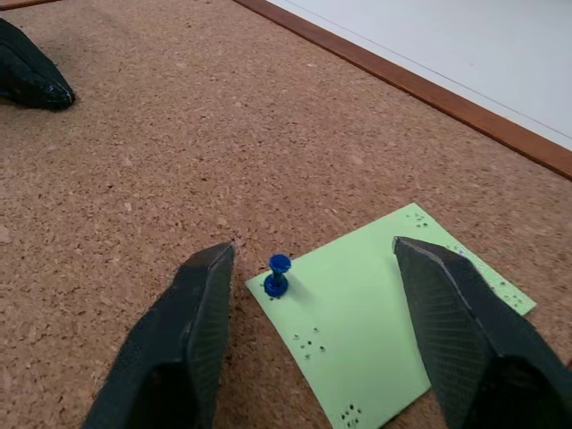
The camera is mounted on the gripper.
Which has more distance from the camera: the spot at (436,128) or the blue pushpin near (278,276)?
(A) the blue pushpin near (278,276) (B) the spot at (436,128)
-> B
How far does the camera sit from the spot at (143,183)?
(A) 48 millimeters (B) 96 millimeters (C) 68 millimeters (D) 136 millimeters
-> D
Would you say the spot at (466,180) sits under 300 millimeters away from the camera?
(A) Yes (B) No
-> A
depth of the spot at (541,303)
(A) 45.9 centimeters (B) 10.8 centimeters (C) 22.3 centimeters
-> B
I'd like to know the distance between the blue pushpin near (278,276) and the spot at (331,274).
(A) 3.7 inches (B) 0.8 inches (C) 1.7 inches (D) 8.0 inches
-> B
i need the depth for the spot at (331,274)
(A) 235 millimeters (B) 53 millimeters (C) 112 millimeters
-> C
